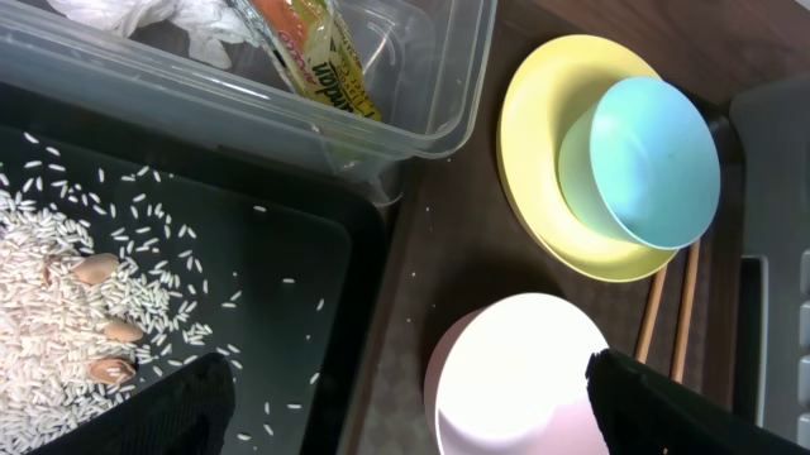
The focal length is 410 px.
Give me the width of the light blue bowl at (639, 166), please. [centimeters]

11.6 cm

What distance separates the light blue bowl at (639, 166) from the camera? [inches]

12.6 in

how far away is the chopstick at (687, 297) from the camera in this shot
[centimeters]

32.9 cm

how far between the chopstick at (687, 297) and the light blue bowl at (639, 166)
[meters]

0.114 m

